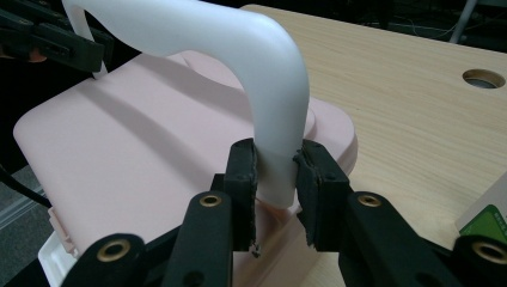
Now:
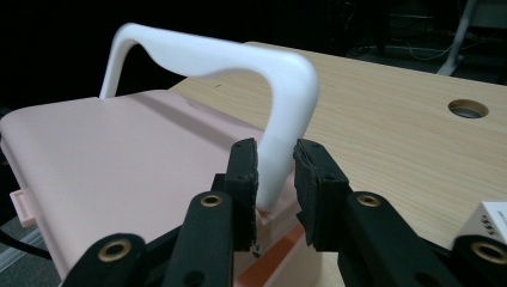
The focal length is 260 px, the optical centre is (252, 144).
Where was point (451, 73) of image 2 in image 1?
hidden
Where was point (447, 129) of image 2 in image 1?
[461, 99]
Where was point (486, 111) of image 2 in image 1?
[501, 82]
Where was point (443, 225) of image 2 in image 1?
[455, 195]
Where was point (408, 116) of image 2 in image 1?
[419, 85]
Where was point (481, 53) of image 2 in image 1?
[484, 34]
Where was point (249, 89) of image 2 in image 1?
hidden
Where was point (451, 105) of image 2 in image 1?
[465, 75]
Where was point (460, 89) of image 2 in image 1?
[475, 58]
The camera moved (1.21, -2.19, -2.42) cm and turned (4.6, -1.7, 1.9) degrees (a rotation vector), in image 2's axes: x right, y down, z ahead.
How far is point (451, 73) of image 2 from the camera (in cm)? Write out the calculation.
Match in image 1: hidden, so can't triangulate
Estimated depth ≈ 144.5 cm
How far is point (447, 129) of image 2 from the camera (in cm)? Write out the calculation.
Match in image 1: (461, 99)
Lens distortion: small
Without the rotation = (461, 99) rotated by (-4.6, 1.7, -1.9) degrees = (470, 112)
Shift in x = 470 - 447 = 23 px
Pixels from centre = 470 - 252 = 218 px
Depth = (focal length × move right - pixels from centre × move ahead) / shift = (260 × 1.21 - 218 × (-2.42)) / 23 = (314.6 - (-527.56)) / 23 = 842.16 / 23 = 36.6 cm
